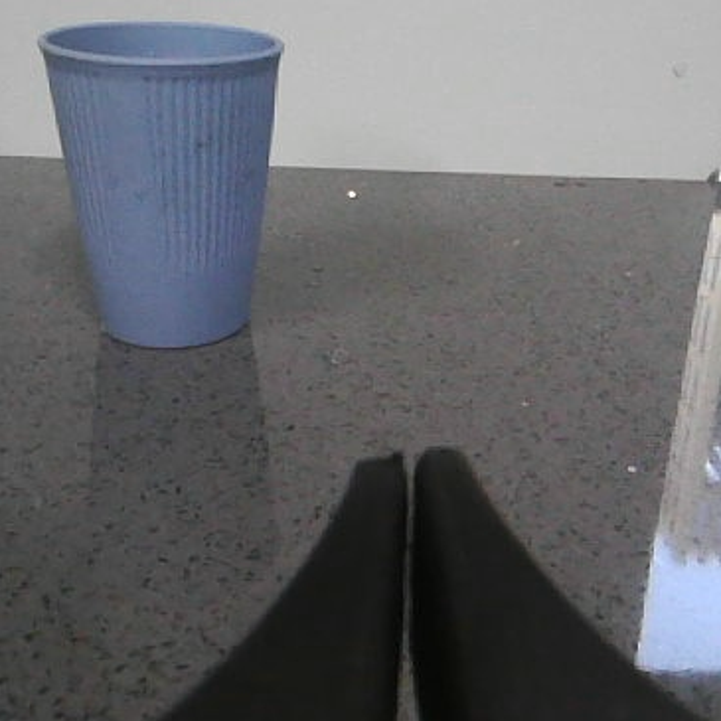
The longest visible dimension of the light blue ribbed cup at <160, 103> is 12.3 cm.
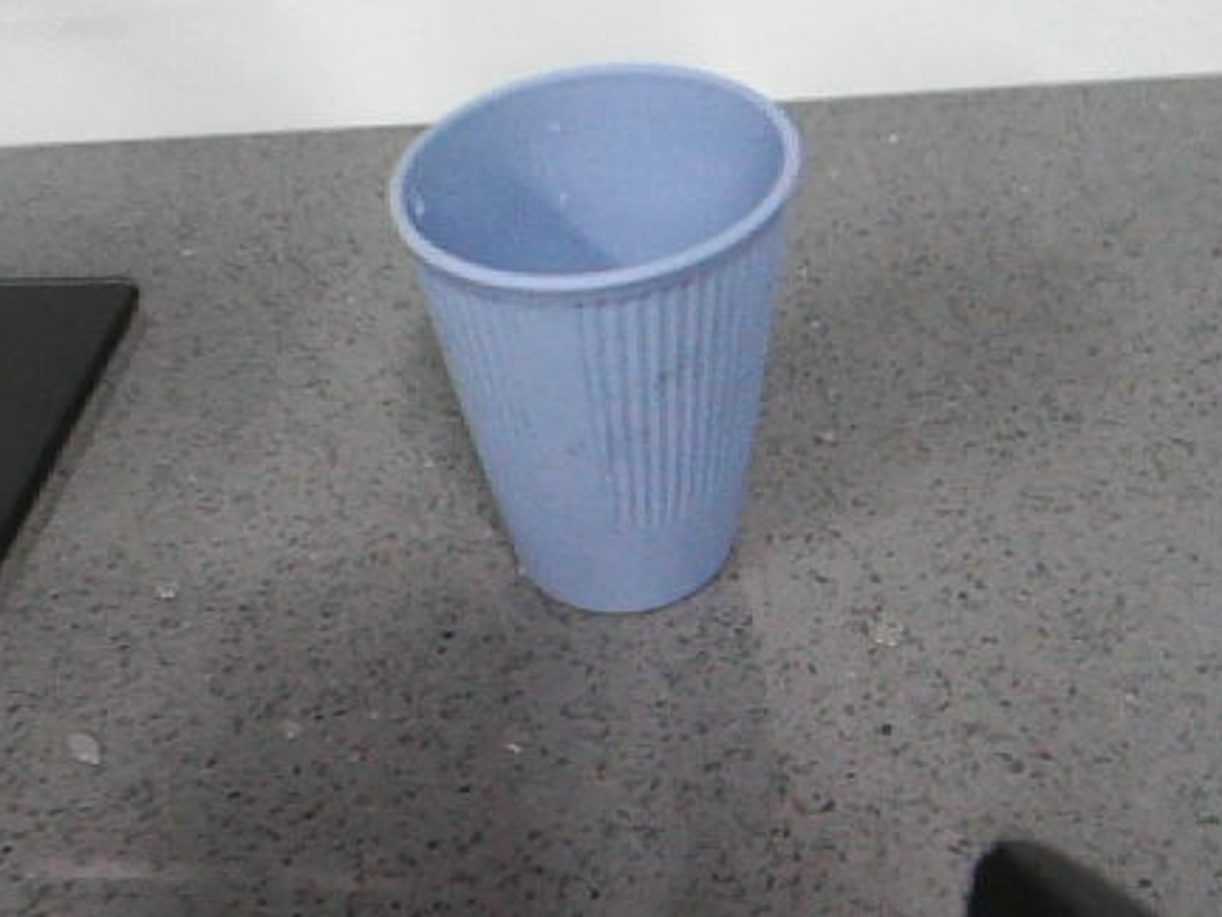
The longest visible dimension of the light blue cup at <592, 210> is 11.7 cm.
